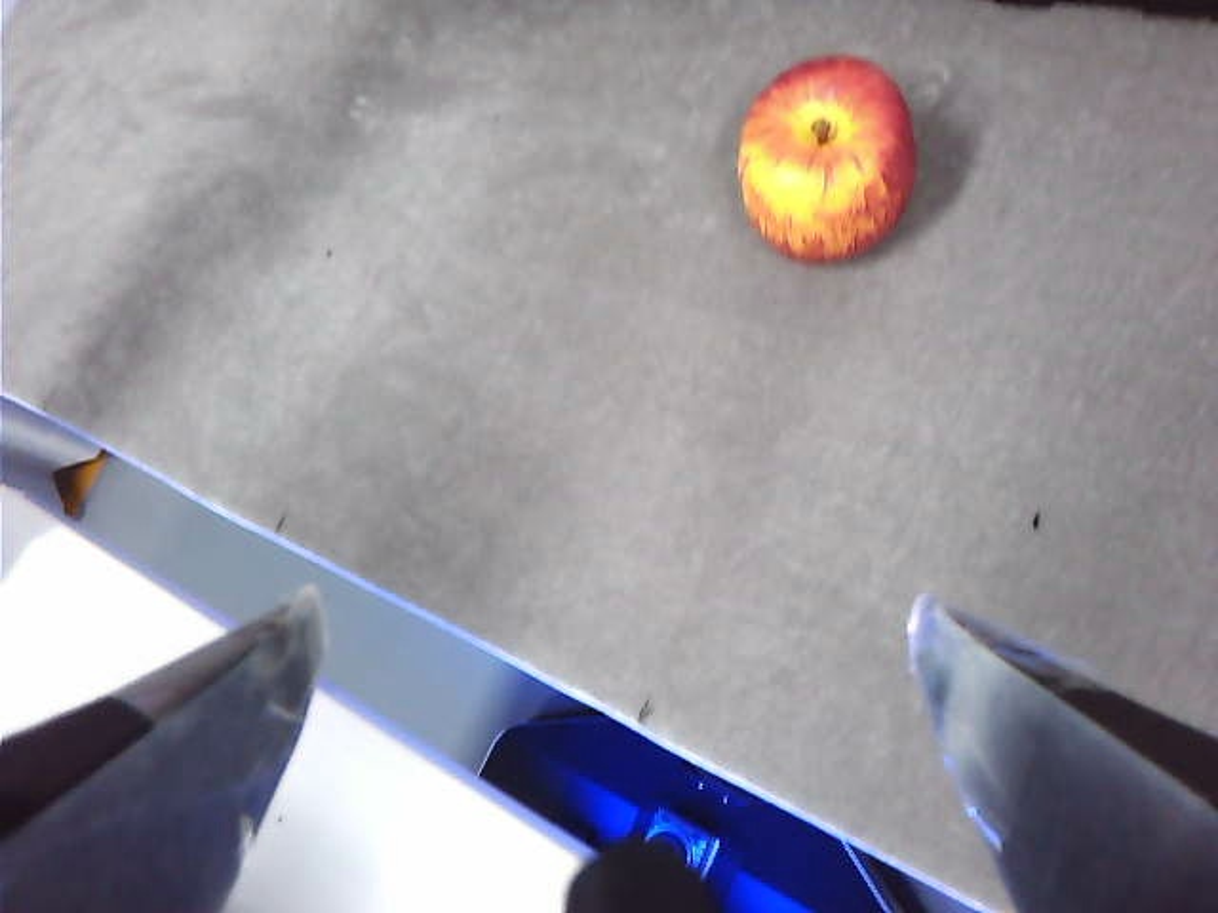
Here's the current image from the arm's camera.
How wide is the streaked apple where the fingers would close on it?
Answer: 0.067 m
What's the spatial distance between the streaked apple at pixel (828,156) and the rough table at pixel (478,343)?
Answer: 0.193 m
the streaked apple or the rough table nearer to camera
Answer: the streaked apple
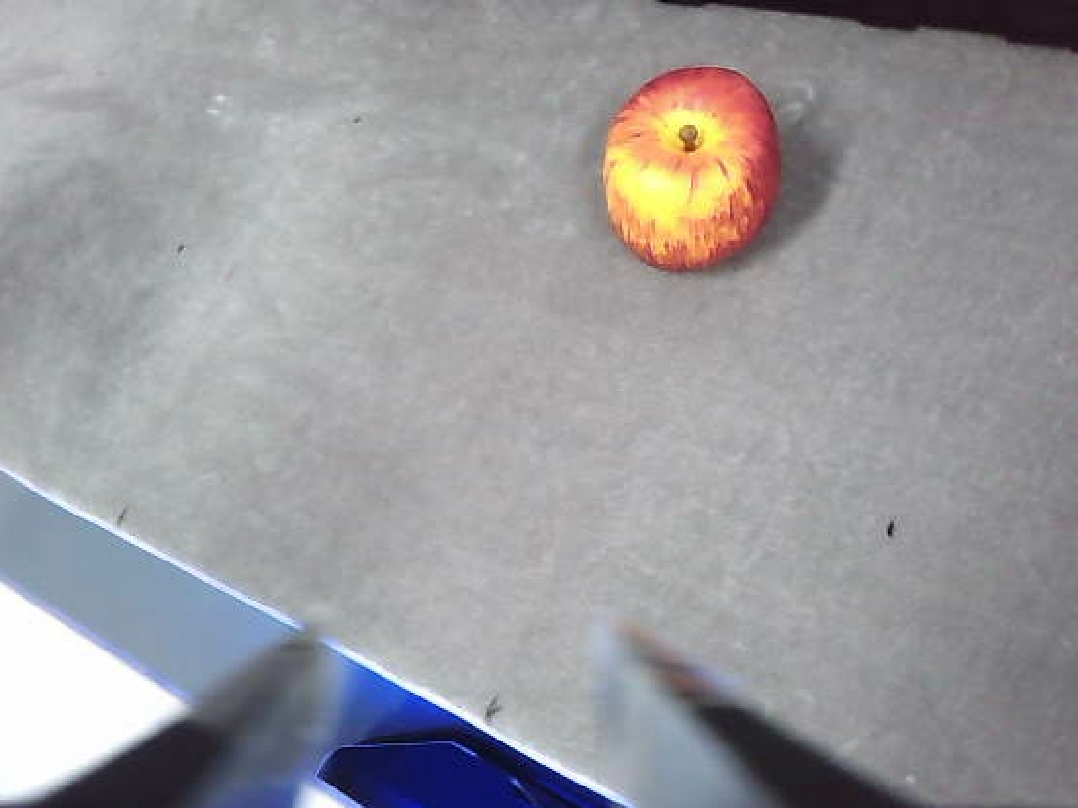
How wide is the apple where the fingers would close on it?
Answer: 0.067 m
